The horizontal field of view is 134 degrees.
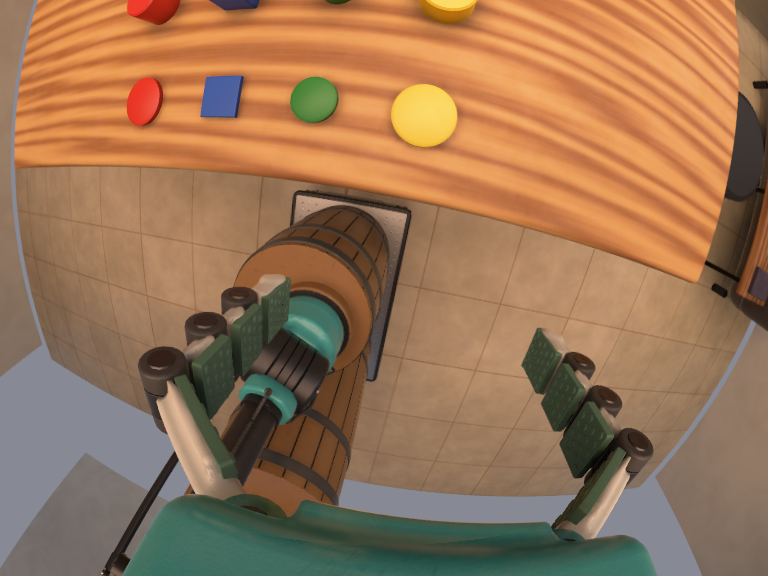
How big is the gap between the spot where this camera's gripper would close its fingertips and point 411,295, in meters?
1.381

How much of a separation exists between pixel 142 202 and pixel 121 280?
594mm

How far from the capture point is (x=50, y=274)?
1.718 metres

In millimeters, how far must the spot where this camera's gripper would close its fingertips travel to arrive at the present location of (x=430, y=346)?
1516

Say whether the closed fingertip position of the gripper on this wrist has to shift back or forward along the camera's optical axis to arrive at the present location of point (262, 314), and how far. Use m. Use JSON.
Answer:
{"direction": "back", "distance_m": 0.023}

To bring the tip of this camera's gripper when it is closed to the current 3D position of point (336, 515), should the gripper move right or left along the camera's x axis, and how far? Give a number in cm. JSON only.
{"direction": "left", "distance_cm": 2.1}

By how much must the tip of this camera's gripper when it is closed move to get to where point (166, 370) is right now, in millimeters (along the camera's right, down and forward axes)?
(-71, 5, -77)

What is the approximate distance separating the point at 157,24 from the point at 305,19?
0.937ft

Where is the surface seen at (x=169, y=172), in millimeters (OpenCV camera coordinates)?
(-1109, -597, 1371)

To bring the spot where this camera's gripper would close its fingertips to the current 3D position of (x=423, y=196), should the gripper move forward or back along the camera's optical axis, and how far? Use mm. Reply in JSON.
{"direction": "forward", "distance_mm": 286}

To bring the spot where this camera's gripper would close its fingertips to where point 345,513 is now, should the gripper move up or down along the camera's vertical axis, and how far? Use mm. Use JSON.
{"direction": "down", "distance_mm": 18}

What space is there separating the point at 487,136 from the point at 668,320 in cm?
194.6

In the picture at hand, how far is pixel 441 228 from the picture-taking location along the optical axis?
1.392 m

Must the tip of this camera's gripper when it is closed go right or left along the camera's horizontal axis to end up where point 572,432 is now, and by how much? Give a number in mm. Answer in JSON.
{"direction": "right", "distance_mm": 53}

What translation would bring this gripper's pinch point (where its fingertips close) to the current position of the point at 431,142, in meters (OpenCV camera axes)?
(0.048, -0.205, 0.244)

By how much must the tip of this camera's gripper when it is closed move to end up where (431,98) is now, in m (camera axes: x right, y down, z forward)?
(0.048, -0.260, 0.221)

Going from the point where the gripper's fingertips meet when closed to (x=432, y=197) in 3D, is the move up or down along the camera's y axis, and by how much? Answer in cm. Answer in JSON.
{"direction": "up", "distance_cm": 14.0}

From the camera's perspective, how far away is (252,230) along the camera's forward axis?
1.462 metres

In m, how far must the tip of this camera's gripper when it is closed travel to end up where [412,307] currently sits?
1.406

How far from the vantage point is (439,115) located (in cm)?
37.7
